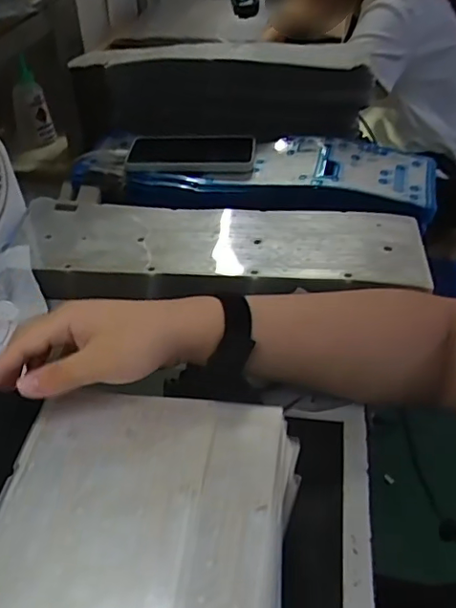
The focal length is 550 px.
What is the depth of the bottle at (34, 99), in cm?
93.4
